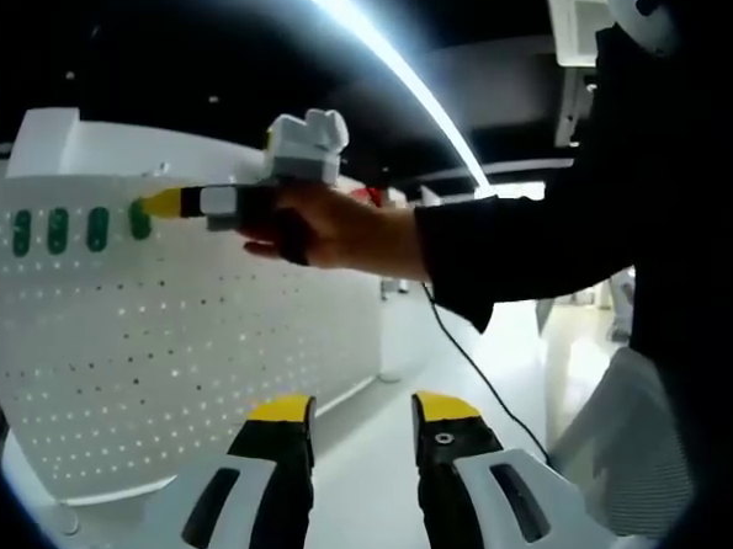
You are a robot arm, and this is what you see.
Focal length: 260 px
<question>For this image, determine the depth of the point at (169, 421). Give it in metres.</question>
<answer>0.205 m</answer>
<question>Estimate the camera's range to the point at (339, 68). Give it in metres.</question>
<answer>1.901 m</answer>
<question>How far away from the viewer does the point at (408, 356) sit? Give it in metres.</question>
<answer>0.702 m</answer>
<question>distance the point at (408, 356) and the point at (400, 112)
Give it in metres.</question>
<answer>3.088 m</answer>
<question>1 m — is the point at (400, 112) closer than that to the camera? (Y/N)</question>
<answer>N</answer>
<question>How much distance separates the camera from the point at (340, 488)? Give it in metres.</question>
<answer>0.237 m</answer>
